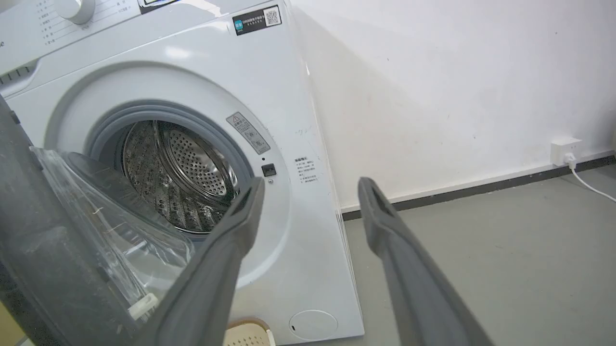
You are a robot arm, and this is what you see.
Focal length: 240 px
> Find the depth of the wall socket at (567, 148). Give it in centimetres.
86.4 cm
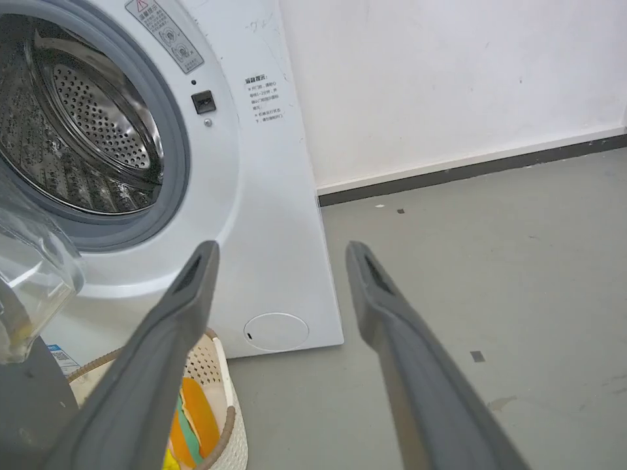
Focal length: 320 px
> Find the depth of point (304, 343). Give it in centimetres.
58.7 cm
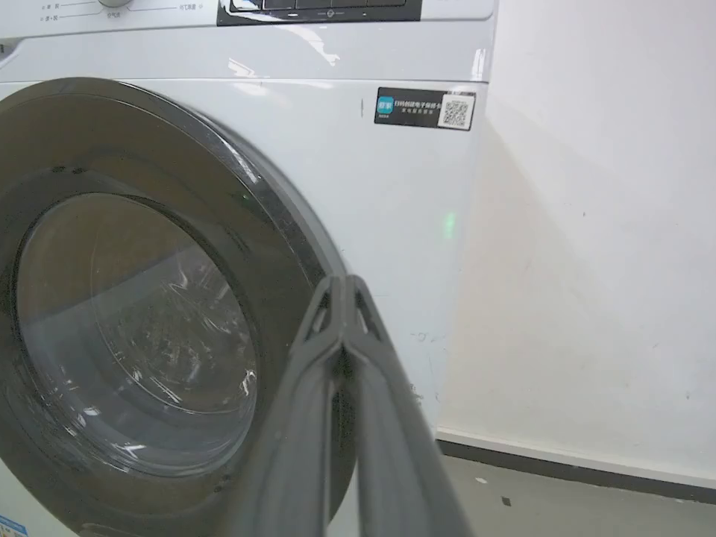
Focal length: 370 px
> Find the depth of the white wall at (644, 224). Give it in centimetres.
71.5 cm
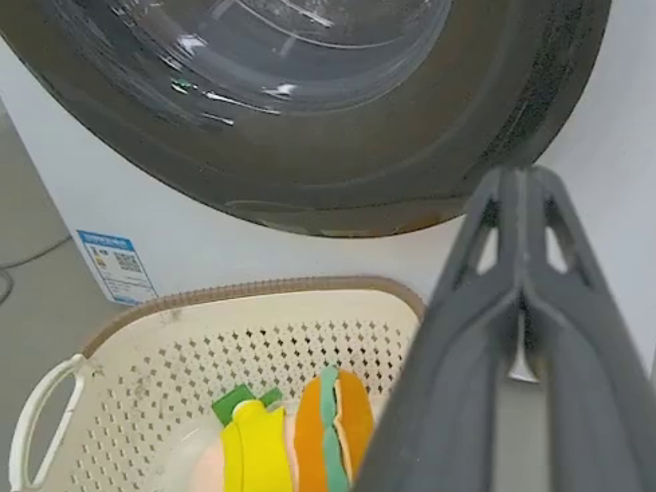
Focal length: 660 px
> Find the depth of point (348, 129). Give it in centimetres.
49.7 cm
